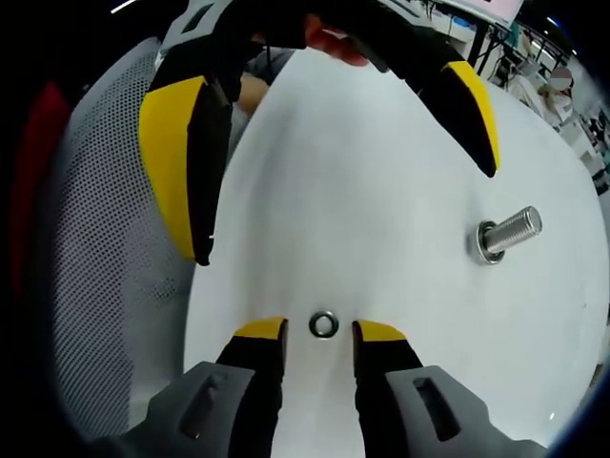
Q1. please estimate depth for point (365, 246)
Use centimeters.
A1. Approximately 14 centimeters.

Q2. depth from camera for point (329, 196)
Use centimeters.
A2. It's about 16 centimeters away.

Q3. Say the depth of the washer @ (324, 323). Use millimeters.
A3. 126 millimeters from the camera.

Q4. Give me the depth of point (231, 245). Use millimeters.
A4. Roughly 151 millimeters.

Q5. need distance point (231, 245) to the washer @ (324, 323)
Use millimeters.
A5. My estimate is 92 millimeters.

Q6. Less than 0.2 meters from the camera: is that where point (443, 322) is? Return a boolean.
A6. True

